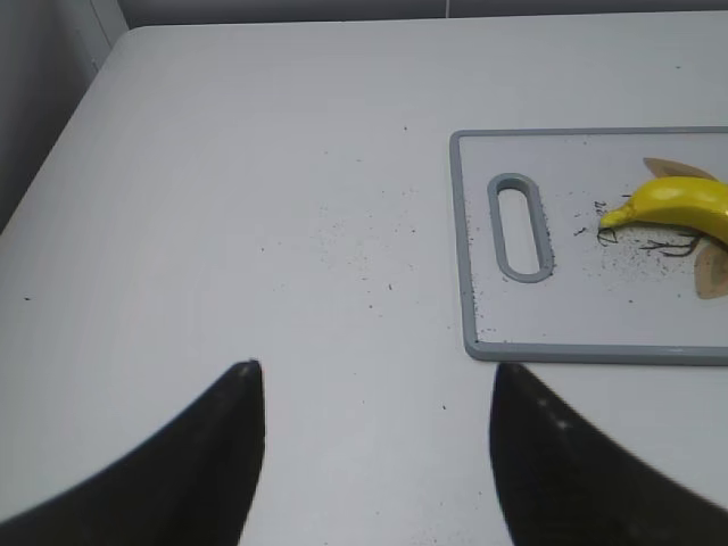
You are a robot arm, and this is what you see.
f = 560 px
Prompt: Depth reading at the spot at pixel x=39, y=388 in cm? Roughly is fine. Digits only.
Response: 37

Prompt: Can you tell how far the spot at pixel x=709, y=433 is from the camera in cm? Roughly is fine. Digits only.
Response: 33

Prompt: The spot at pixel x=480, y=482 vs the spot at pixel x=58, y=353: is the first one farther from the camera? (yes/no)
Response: no

